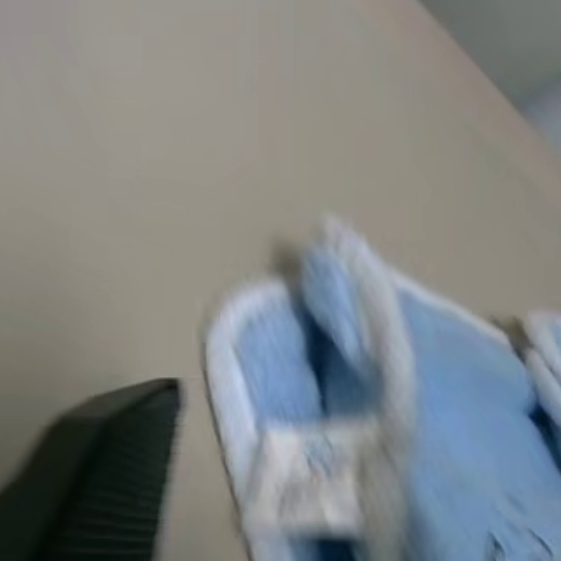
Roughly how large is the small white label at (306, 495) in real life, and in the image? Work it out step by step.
Actual size ≈ 2.5 cm
Edge pixels: (303, 533), (313, 427)
Apparent size = √((313 − 303)² + (533 − 427)²) = 106 px
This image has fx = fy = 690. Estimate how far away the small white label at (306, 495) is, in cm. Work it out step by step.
Distance from the camera = focal length × actual size ÷ apparent size = 690 × 2.5 ÷ 106 = 16.3 cm
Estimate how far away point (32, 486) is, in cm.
6.7
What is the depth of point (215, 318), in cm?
17.4
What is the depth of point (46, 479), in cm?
6.8
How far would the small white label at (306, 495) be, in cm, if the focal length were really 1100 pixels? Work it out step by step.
Distance from the camera = focal length × actual size ÷ apparent size = 1100 × 2.5 ÷ 106 = 25.9 cm
